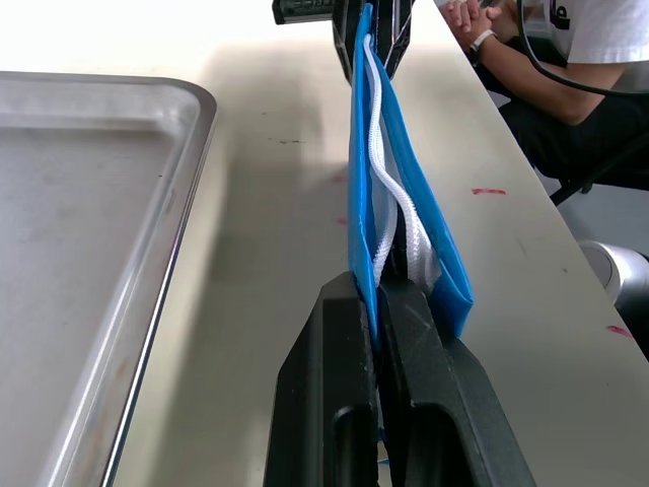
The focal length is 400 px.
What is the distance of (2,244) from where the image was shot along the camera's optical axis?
190mm

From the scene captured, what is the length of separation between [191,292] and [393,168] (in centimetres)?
11.3

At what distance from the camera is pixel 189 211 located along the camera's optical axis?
17.8 cm

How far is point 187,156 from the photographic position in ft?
0.677

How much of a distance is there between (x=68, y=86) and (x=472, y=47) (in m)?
0.847

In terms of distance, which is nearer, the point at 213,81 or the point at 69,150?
the point at 69,150

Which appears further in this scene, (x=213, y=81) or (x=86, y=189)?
(x=213, y=81)

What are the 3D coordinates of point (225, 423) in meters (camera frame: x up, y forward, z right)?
(-0.062, 0.137, -0.034)

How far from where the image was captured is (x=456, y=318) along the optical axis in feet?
0.246

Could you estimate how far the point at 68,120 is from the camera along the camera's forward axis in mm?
263

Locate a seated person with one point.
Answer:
(570, 99)

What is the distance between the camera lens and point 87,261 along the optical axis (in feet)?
0.599

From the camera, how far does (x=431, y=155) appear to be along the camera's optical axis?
260mm

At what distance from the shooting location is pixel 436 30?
423 millimetres

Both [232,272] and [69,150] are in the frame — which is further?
[69,150]

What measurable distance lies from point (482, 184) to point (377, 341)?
0.198 m

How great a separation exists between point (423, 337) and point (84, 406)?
129 mm

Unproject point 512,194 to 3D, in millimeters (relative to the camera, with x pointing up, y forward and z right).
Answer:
(29, 237, 111)
